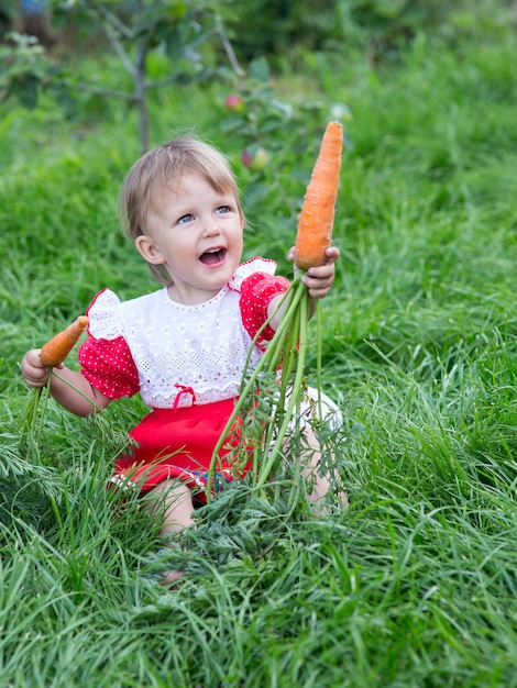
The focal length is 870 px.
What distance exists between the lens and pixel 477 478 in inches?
82.0

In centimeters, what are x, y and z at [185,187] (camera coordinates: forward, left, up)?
(212, 18, 38)

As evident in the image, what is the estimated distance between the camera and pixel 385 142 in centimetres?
454

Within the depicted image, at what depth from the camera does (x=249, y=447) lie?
1.95 m

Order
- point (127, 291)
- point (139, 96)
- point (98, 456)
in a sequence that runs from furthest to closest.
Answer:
1. point (139, 96)
2. point (127, 291)
3. point (98, 456)

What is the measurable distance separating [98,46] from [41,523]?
210 inches

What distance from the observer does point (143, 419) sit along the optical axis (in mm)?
2318

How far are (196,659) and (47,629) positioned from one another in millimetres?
299

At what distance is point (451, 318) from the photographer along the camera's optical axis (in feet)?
9.70

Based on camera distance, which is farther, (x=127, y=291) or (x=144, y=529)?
(x=127, y=291)

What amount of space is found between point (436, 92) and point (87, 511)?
12.9 feet

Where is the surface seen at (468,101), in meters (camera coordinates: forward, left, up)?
(5.05, -1.22, 1.41)

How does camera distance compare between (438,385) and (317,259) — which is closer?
(317,259)

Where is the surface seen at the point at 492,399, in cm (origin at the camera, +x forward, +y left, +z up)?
(232, -63, -15)

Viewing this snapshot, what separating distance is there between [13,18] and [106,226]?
10.6ft

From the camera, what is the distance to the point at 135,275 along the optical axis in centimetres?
348

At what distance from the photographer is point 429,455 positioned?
209cm

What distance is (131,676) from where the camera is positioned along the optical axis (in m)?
1.59

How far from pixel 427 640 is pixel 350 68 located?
4.74 meters

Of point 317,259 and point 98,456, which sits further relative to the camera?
point 98,456

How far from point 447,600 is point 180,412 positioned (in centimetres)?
85

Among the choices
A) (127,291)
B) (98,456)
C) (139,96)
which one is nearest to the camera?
(98,456)

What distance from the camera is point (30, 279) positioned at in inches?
138
